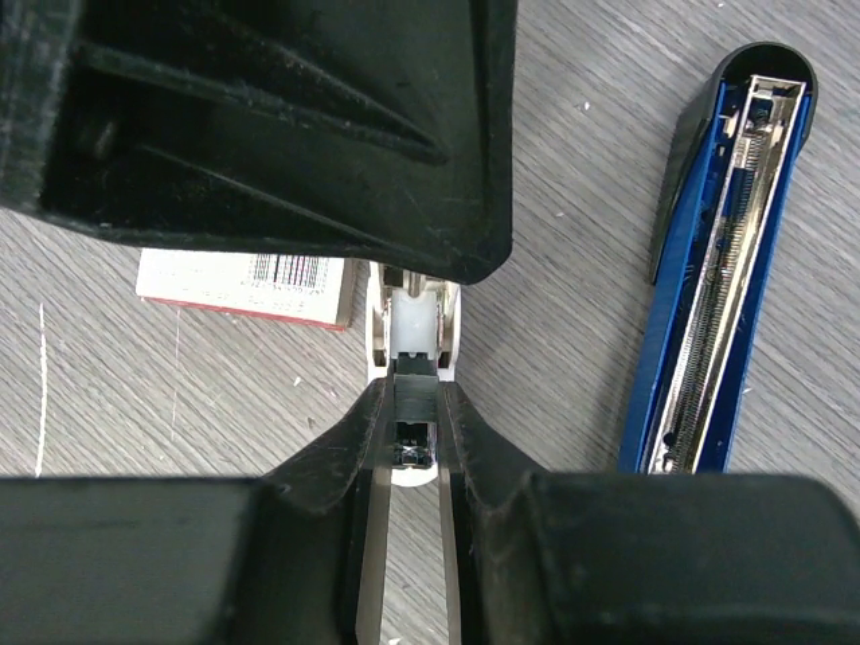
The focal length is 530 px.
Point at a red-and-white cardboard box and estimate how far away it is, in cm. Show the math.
Position in the image: (285, 288)
Opposite edges: (140, 266), (350, 296)
Size in the image = √((350 − 140)² + (296 − 266)²) = 212 px
Real size ≈ 6.9 cm
Depth = focal length × real size / size in the image = 530 × 6.9 / 212 = 17.2 cm
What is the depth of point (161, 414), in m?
0.188
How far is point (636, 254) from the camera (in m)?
0.167
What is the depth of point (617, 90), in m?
0.166
